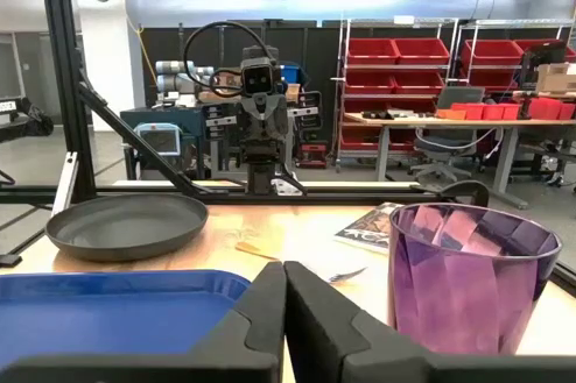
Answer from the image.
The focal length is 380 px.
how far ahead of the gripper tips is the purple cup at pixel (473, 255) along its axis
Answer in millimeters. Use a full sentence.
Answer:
Projected onto the approach axis, the distance from the fingertips to the purple cup at pixel (473, 255) comes to 72 millimeters.
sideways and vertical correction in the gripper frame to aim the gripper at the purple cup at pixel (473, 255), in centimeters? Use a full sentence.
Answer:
The sideways and vertical offset from the gripper's axis to the purple cup at pixel (473, 255) is 10.3 centimeters to the right and 3.0 centimeters down.
